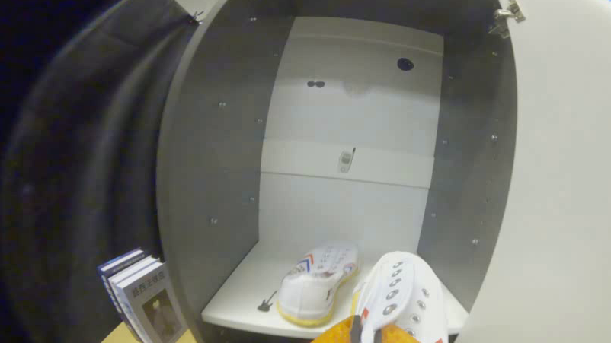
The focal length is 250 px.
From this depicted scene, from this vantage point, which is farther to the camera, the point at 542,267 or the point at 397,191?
the point at 397,191

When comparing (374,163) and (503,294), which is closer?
(503,294)

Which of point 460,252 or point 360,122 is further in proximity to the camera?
point 360,122

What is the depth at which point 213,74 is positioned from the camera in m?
0.264

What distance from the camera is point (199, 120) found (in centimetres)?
26.0

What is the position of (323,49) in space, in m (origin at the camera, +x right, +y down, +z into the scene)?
(0.018, -0.311, 0.489)

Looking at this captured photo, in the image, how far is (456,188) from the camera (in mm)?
345

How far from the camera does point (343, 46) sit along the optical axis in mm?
485

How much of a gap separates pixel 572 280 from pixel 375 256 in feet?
1.271

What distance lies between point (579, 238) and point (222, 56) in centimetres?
42.0

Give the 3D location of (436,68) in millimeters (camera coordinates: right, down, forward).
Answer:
(266, -282, 462)

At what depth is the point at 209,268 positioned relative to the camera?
0.290m

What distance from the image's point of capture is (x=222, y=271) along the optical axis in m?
0.326

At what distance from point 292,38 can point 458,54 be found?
13.69 inches

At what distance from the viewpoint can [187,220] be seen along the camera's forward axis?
9.86 inches

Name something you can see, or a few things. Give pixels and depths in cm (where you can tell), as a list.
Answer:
- white shoe (403, 297)
- shelf (235, 304): 26.3 cm

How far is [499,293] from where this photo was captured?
17.3cm

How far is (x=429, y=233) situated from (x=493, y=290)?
0.786 ft
